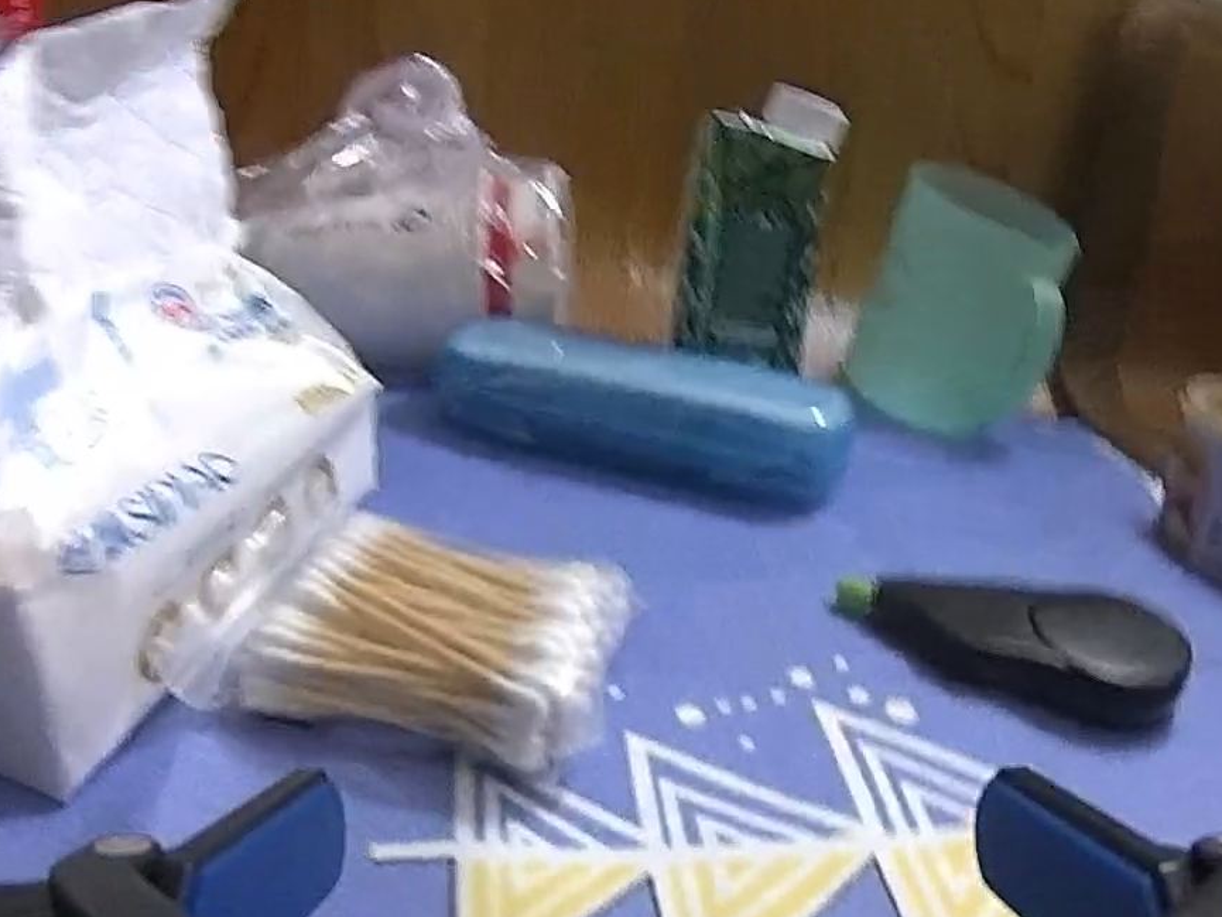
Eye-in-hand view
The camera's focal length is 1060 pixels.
What's the overall length of the blue case?
=> 14.0 cm.
What depth does the camera see the green packet at?
=> 35.1 cm.
What distance separates the green packet at x=762, y=167 from the white tissue pack at x=119, y=410?
=> 23.6 cm.
Which lies at a shorter distance from the camera: the white tissue pack at x=119, y=410 or the blue case?
=> The white tissue pack.
